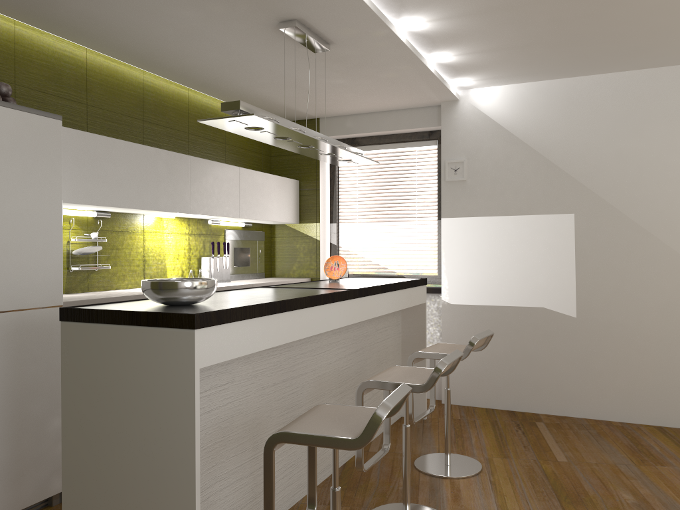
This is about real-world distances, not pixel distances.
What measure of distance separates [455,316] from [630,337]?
138cm

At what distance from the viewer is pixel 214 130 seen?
203 inches

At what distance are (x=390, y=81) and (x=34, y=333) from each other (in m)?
3.04

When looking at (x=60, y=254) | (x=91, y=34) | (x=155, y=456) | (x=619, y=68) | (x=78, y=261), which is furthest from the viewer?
(x=619, y=68)

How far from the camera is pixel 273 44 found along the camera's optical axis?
374cm

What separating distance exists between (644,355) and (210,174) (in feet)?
12.0

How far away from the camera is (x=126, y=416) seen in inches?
86.2

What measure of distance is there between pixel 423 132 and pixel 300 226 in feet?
4.96

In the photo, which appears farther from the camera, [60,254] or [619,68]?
[619,68]

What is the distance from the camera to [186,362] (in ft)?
6.81

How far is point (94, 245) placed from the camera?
13.0 ft

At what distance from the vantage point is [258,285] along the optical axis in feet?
16.3

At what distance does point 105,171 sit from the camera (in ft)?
11.8

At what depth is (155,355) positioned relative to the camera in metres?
2.13

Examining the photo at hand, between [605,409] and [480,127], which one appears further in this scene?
[480,127]

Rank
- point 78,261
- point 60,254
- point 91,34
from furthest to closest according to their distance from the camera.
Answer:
point 78,261 > point 91,34 > point 60,254

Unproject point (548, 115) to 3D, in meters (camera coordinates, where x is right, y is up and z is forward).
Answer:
(1.71, 1.14, 4.84)

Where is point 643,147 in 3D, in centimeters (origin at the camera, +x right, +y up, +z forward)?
(235, 83, 456)

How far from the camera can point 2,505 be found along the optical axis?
2.85 m

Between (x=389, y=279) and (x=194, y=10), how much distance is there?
235 cm

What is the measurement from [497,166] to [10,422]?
3962mm

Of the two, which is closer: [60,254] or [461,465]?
[60,254]

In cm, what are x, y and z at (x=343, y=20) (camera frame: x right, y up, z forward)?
(2, 133, 335)
